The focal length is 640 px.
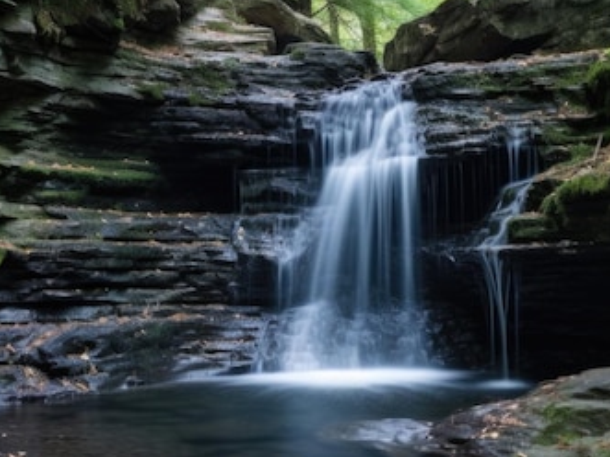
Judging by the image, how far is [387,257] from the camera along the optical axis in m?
11.5

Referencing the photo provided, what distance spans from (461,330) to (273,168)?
16.3 feet

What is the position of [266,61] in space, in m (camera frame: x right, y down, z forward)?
(-0.81, -3.66, 14.41)

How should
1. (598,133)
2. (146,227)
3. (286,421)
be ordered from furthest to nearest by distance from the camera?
(146,227) → (598,133) → (286,421)

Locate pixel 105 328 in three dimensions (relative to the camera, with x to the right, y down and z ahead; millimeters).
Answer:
(-2939, 1515, 9984)

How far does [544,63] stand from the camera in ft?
37.3

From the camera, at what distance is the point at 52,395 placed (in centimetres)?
886

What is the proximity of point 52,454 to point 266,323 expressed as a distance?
523cm

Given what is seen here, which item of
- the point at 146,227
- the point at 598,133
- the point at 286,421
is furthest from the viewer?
the point at 146,227

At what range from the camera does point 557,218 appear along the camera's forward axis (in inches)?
310

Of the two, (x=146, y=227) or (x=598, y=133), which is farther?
(x=146, y=227)

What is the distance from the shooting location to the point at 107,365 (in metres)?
9.65

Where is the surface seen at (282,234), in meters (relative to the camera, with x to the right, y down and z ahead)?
(-0.38, 0.13, 12.06)

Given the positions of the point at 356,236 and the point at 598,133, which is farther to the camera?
the point at 356,236

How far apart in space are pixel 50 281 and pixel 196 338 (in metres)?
2.37

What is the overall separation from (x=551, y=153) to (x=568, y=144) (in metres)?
0.29

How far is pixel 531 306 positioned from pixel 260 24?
12.3 metres

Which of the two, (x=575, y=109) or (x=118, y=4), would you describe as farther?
(x=118, y=4)

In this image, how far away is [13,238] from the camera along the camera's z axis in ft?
35.0

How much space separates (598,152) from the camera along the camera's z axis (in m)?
8.86

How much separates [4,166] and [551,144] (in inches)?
353

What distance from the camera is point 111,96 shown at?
12.4m

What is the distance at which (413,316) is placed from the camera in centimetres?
1112
